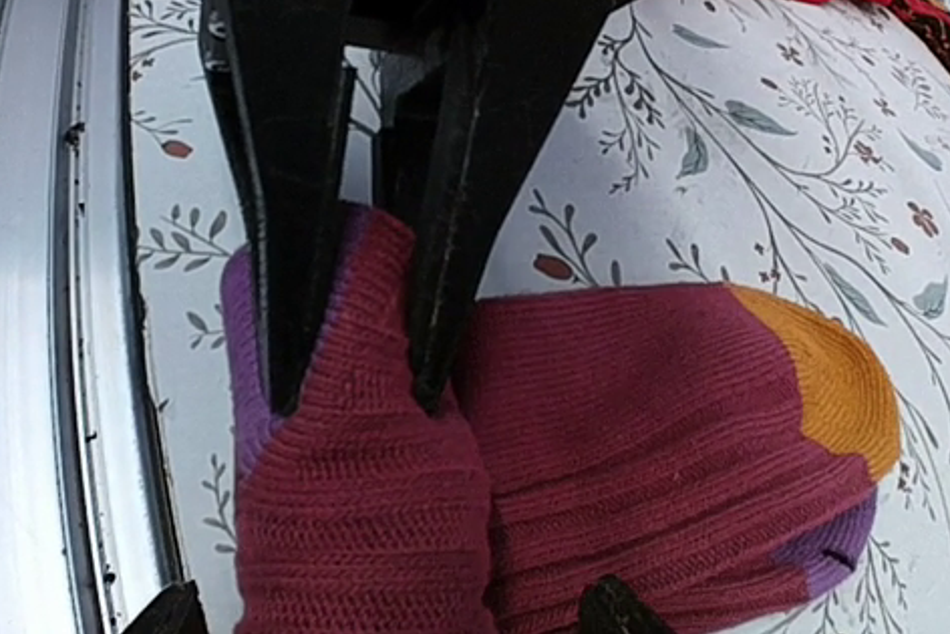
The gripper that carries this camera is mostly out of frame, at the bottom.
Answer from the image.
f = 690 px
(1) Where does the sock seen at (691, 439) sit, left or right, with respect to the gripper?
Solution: Right, no doubt.
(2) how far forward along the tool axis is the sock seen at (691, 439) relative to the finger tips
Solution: Looks like 1.5 in.
